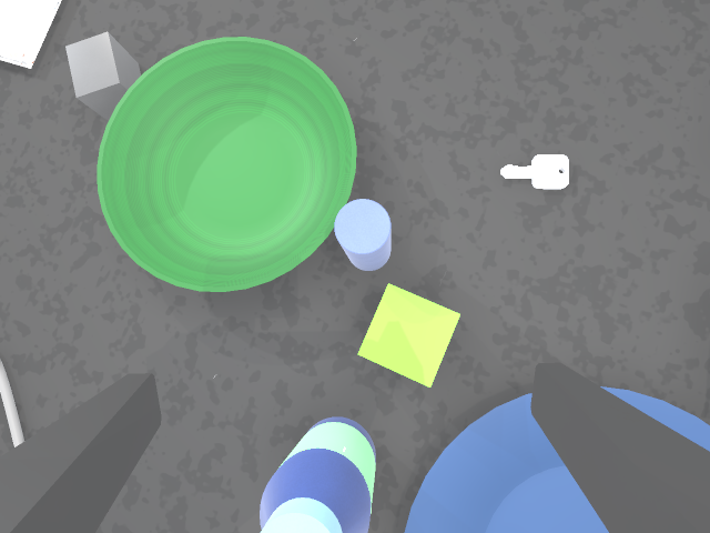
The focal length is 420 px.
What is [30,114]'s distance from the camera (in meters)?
0.307

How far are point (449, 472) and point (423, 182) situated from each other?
0.176 meters

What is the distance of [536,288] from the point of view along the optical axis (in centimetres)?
25.8

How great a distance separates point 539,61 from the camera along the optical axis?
27.9 cm

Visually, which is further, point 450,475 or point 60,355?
point 60,355

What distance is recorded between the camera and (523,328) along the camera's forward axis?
0.838 feet

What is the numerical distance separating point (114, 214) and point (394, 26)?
0.743 ft

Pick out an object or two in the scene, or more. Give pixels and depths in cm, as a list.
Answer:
- cylinder (364, 233): 20.7 cm
- block (409, 334): 22.0 cm
- key (541, 171): 26.5 cm
- bowl (226, 164): 28.3 cm
- bottle (323, 482): 16.6 cm

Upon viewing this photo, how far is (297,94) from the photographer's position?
0.900 feet

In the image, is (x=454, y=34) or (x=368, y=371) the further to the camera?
(x=454, y=34)

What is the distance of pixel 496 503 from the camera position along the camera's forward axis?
238 millimetres

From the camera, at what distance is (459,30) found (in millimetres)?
287

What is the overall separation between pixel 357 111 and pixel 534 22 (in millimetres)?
135

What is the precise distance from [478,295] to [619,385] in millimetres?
96

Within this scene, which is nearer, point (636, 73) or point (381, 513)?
point (381, 513)

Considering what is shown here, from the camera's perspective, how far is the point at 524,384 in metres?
0.251

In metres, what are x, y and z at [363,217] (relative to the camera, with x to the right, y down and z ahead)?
(0.004, -0.025, 0.208)

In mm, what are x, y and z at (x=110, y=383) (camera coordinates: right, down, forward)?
(-161, 77, 272)
